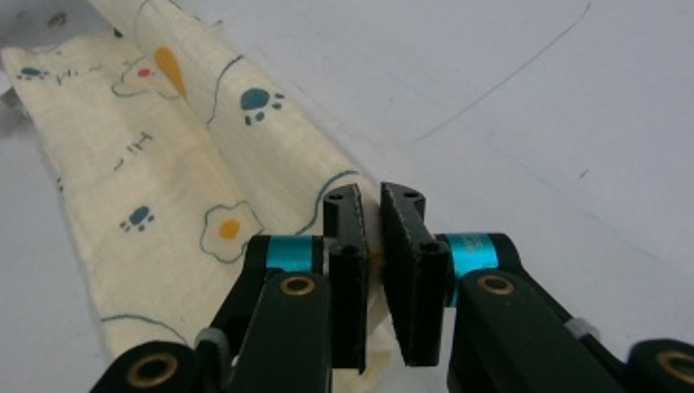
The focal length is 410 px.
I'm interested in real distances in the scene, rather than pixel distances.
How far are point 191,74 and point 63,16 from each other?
21.4 cm

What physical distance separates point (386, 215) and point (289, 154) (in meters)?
0.060

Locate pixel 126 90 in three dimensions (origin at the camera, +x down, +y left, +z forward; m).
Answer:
(-0.065, 0.134, 0.245)

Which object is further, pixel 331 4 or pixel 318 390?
pixel 331 4

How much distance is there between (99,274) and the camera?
177 mm

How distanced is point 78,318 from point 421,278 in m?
0.160

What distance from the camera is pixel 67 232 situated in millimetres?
194

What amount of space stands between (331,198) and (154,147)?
151 millimetres

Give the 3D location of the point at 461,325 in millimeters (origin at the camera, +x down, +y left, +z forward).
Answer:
(22, -19, 71)

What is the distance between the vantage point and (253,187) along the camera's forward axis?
6.67 inches

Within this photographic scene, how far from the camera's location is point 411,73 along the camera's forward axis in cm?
20.4

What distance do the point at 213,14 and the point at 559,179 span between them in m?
0.231

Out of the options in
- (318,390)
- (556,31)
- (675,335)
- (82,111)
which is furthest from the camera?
(82,111)

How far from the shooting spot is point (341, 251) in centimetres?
7.8

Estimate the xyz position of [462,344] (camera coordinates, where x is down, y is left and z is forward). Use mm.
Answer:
(25, -20, 71)

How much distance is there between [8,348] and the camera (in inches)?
6.54

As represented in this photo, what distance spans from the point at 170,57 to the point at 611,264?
0.680 feet

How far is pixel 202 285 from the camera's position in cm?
16.4

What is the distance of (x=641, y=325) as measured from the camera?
0.129 m

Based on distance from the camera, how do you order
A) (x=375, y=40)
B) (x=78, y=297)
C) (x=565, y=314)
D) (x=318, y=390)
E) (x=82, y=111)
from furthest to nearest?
(x=82, y=111) → (x=375, y=40) → (x=78, y=297) → (x=565, y=314) → (x=318, y=390)

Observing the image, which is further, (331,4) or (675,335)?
(331,4)

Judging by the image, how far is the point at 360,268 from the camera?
7.6 cm

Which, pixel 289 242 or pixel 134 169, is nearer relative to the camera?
pixel 289 242
